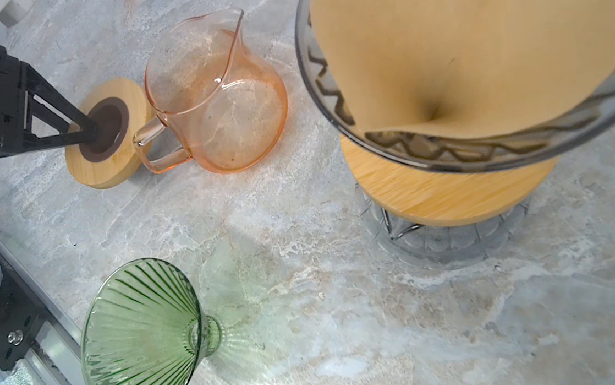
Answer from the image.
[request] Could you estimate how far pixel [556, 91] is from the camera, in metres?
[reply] Approximately 0.115 metres.
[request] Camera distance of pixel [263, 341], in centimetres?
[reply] Approximately 28.3 centimetres.
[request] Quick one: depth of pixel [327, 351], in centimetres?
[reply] Approximately 26.7 centimetres.
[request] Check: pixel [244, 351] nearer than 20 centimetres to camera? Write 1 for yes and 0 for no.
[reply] 0
